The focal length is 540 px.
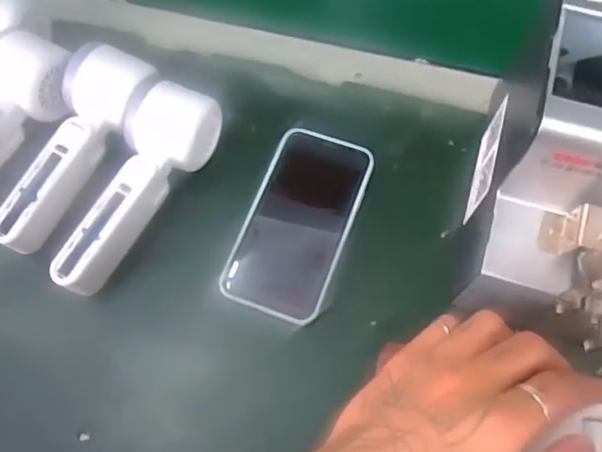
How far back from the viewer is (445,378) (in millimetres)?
275

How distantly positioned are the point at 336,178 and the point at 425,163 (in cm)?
7.5

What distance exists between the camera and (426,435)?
259mm

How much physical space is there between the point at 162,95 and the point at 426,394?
259mm

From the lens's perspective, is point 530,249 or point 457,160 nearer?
point 530,249

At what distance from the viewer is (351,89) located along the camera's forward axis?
1.459ft

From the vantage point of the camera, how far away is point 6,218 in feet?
1.200

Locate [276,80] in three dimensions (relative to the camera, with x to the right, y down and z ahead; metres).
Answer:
(-0.020, -0.121, 0.450)

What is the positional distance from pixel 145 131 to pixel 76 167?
0.060 m

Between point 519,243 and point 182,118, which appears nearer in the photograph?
point 519,243

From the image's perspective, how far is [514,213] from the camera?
0.321 meters

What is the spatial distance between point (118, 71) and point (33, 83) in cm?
5.9

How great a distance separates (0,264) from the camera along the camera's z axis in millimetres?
390

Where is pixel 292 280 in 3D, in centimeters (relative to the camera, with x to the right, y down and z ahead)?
(-0.6, 3.8, 38.3)

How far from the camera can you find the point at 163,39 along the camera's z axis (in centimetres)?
45.7

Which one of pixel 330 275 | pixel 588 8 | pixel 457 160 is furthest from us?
pixel 457 160

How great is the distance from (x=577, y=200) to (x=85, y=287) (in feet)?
1.033

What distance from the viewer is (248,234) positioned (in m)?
0.394

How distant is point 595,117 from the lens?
0.269 metres

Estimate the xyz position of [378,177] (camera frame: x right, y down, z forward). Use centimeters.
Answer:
(5.9, -3.7, 41.6)

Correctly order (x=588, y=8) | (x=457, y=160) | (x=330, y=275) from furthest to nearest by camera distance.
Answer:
1. (x=457, y=160)
2. (x=330, y=275)
3. (x=588, y=8)

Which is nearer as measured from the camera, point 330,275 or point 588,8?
point 588,8

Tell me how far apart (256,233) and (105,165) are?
0.446 feet
